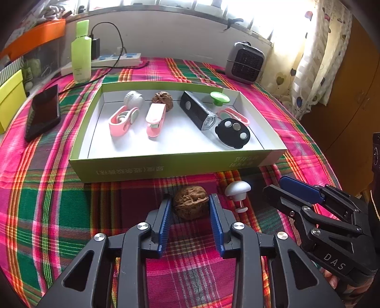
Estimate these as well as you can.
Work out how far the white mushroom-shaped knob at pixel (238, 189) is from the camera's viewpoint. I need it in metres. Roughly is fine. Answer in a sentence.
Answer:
The distance from the camera to the white mushroom-shaped knob at pixel (238, 189) is 0.13 m.
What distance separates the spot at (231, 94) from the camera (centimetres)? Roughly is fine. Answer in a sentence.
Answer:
The spot at (231, 94) appears at a camera distance of 24 cm.
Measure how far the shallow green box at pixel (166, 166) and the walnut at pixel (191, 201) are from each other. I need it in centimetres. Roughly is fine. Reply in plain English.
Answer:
Straight-line distance, the shallow green box at pixel (166, 166) to the walnut at pixel (191, 201): 4 cm.
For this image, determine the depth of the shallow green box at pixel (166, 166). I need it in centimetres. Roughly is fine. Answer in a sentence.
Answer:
Seen from the camera, the shallow green box at pixel (166, 166) lies at a depth of 12 cm.
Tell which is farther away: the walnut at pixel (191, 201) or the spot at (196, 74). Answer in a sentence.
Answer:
For the walnut at pixel (191, 201) versus the spot at (196, 74), the deeper object is the spot at (196, 74).
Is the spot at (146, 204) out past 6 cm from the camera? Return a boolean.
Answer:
True
